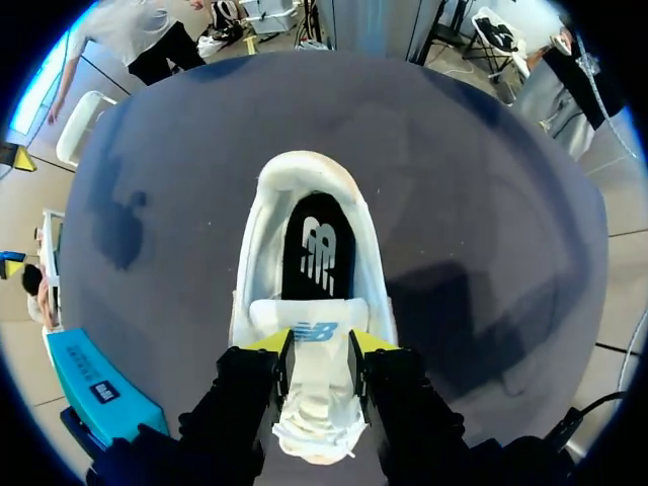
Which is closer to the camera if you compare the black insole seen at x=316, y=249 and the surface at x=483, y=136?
Checking the black insole seen at x=316, y=249 against the surface at x=483, y=136, the one with less depth is the black insole seen at x=316, y=249.
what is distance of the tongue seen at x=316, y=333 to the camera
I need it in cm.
In this image, the depth of the tongue seen at x=316, y=333 is roughly 11.0 cm.
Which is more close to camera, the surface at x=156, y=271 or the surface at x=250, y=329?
In the comparison between the surface at x=156, y=271 and the surface at x=250, y=329, the closer to the camera is the surface at x=250, y=329.
